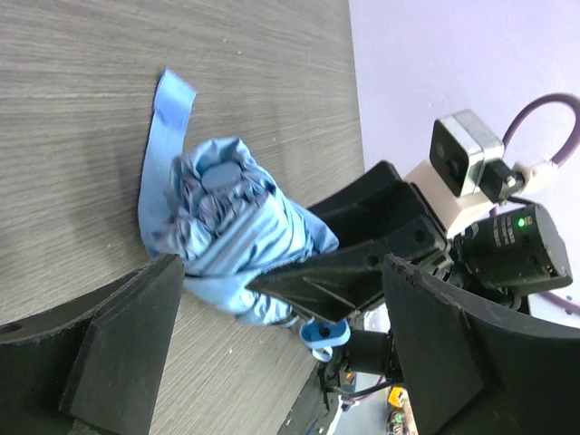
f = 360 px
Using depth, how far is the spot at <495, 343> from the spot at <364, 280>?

16.5 centimetres

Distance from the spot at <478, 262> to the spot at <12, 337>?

28.0 centimetres

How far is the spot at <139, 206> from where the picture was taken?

21.3 centimetres

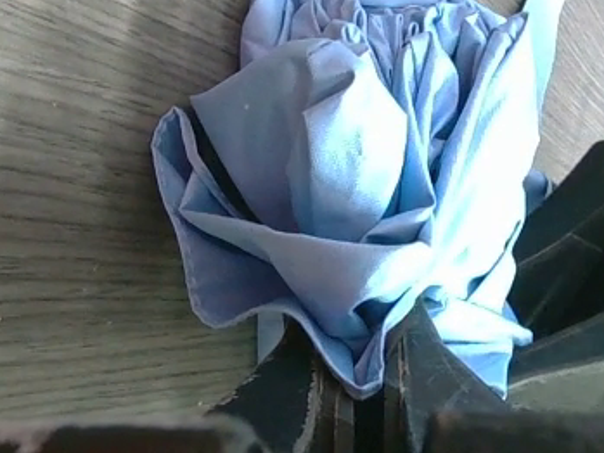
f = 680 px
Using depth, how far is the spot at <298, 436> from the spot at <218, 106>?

6.9 centimetres

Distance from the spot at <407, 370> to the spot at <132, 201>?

6.5 centimetres

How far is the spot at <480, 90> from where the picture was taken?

12.5 centimetres

